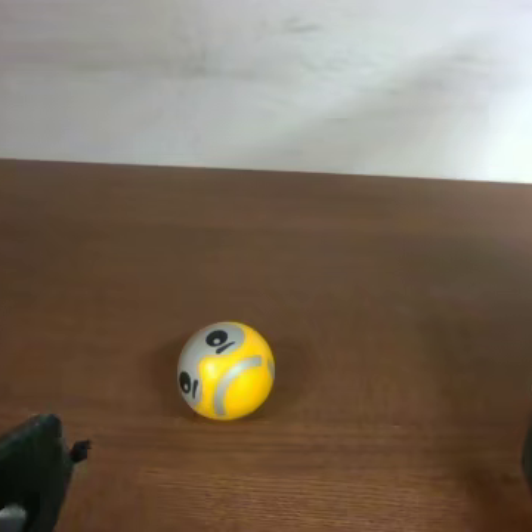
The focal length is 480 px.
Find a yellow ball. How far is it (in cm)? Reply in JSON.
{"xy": [226, 361], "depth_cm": 27.4}
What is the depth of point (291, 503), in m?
0.255
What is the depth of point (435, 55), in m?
0.538
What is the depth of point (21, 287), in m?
0.405
